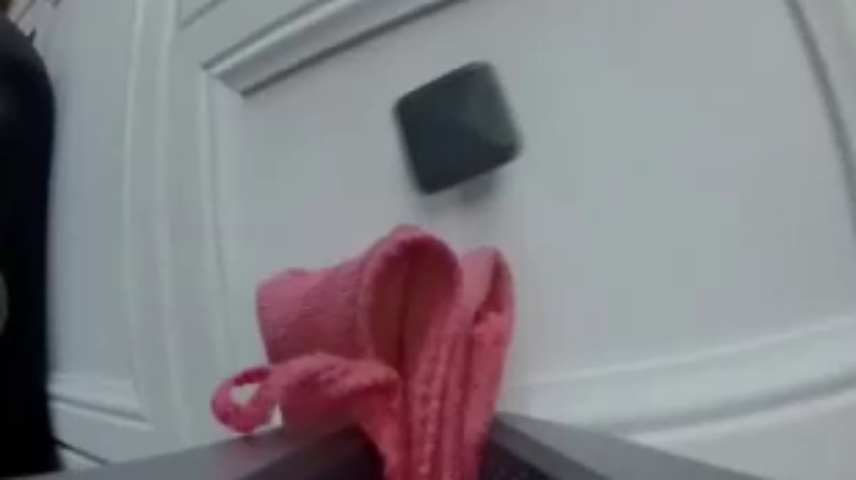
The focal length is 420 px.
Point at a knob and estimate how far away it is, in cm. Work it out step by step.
Pixel: (456, 128)
Edge pixels: (405, 148), (510, 106)
Size in the image = √((510 − 405)² + (148 − 106)²) = 113 px
Real size ≈ 3.0 cm
Distance from the camera = focal length × real size ÷ size in the image = 420 × 3.0 ÷ 113 = 11.2 cm
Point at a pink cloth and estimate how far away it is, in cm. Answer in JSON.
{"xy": [393, 434], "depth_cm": 8.7}
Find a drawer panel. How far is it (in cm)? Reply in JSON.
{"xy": [653, 158], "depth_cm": 10.2}
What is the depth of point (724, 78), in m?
0.095
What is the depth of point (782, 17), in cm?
8.9
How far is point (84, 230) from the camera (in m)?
0.216
